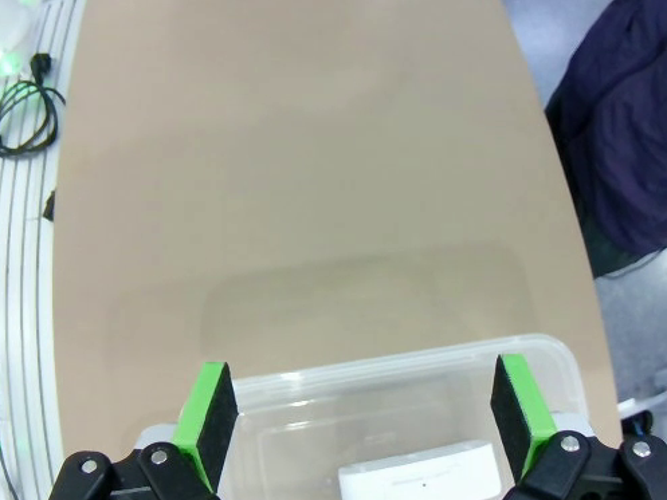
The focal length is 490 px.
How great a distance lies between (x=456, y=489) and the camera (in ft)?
1.197

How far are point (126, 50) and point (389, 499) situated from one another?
0.601 metres

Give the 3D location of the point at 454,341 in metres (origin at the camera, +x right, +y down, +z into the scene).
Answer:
(0.120, 0.092, 0.475)

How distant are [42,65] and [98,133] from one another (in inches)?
12.55

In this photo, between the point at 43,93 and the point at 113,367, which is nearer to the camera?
the point at 113,367

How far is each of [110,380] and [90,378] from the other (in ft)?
0.081

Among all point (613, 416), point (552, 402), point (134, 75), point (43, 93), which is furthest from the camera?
point (43, 93)

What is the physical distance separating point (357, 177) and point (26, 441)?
23.09 inches

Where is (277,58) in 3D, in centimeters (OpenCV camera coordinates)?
(-7.0, -23.2, 56.3)

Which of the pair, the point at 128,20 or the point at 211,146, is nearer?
the point at 211,146

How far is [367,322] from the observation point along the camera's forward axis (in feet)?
1.576

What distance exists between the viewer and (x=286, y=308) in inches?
19.04

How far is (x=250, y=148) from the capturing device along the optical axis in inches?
20.91

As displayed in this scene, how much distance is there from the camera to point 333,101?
54.7 centimetres

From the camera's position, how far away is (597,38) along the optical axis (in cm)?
57.8

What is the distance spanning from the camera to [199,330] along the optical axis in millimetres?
478

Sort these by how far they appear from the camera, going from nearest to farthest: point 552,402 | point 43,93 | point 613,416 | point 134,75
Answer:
point 552,402
point 613,416
point 134,75
point 43,93

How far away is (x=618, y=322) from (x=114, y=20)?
1521 millimetres

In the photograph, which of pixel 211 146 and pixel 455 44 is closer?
pixel 211 146

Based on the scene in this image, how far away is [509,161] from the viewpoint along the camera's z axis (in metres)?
0.528

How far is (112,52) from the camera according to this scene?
571 mm

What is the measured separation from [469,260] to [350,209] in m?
0.134

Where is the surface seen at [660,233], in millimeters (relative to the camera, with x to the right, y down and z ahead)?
(457, -19, 579)
